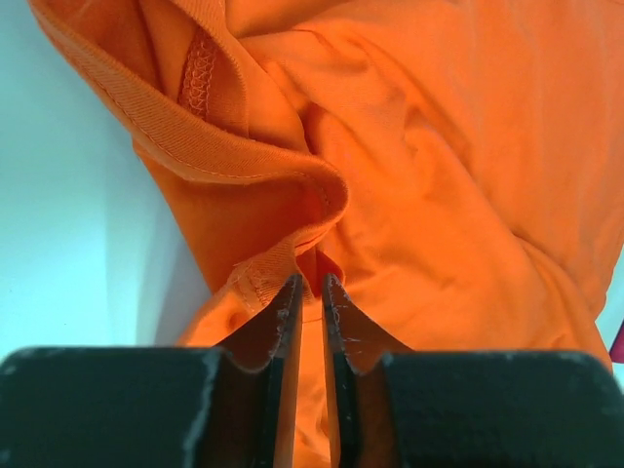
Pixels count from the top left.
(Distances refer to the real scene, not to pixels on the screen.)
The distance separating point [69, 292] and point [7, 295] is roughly 2 cm.
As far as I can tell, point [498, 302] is 33 cm from the camera.
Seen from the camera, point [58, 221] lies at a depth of 16 cm.
